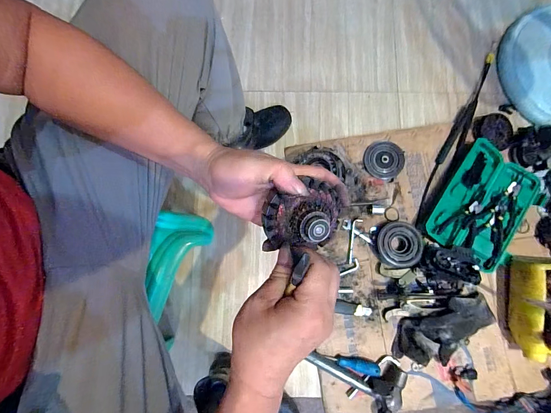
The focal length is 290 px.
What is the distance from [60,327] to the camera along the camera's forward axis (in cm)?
32.8

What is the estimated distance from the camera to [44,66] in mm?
256

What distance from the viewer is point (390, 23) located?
87.0 centimetres

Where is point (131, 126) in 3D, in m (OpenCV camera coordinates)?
(-0.142, -0.079, 0.284)

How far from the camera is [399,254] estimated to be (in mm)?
701

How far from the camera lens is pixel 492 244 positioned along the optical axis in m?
0.714

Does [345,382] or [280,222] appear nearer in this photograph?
[280,222]

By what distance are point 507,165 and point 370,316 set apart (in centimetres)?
54.6

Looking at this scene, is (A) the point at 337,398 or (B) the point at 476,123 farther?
(B) the point at 476,123

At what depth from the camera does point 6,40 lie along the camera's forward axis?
0.242 m

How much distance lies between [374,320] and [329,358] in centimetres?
14.4

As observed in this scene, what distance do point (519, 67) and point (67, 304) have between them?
1.185 meters

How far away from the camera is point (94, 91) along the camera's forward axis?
274mm

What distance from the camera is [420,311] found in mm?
691

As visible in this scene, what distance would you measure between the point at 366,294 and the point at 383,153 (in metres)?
0.375

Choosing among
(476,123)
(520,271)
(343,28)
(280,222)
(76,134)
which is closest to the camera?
(280,222)

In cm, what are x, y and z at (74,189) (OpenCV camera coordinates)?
(-25.3, -2.2, 36.3)

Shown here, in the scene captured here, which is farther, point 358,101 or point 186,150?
point 358,101

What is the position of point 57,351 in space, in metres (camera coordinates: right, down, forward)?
(-0.245, 0.163, 0.321)

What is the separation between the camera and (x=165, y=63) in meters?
0.338

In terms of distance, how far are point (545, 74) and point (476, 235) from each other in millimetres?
514

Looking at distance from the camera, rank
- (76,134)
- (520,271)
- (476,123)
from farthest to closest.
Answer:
(476,123) > (520,271) > (76,134)

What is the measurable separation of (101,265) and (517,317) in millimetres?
849
